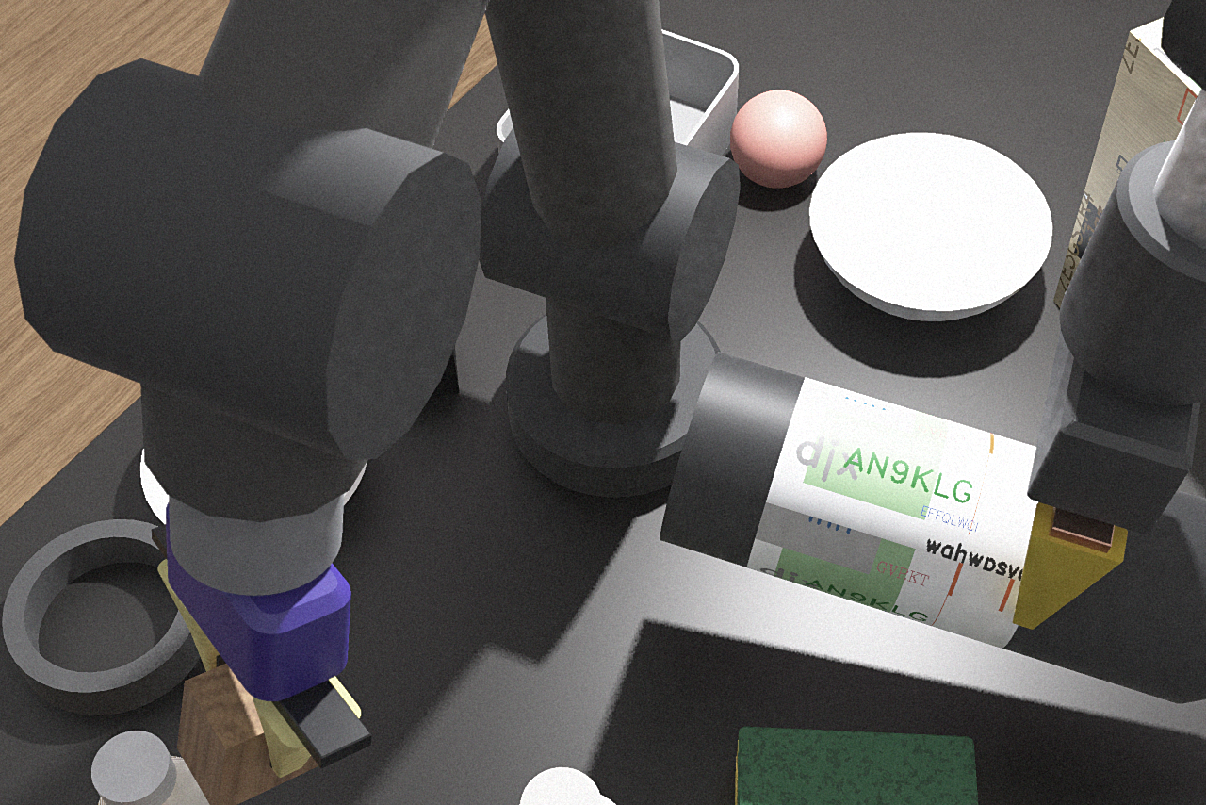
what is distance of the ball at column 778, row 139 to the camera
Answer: 994 mm.
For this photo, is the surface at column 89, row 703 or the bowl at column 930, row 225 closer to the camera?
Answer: The surface at column 89, row 703.
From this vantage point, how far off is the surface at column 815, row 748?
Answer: 779 mm.
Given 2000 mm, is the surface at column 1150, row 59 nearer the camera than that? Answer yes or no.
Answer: Yes.
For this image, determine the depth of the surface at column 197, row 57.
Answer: 2411 mm.
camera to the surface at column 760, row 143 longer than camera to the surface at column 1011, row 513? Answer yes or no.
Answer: Yes.
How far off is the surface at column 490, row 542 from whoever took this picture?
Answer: 894 mm.
